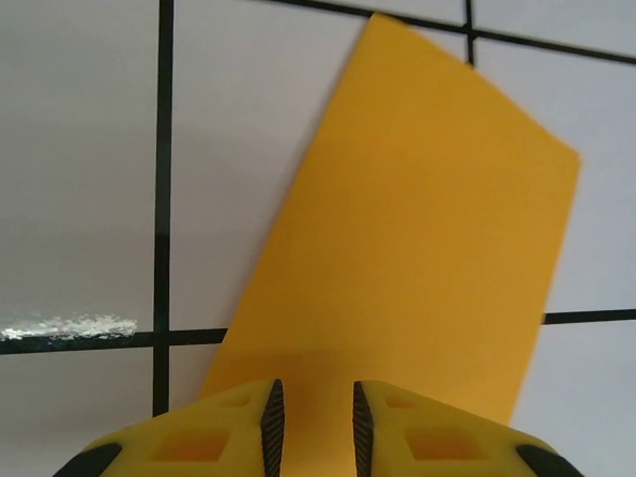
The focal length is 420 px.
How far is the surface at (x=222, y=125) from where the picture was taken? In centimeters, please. 12.1
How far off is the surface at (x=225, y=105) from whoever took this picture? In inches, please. 4.8
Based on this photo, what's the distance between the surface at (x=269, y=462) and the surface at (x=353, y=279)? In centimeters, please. 6.4
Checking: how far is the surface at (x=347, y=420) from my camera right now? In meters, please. 0.124
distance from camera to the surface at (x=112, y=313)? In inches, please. 4.3
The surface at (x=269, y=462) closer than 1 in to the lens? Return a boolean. false
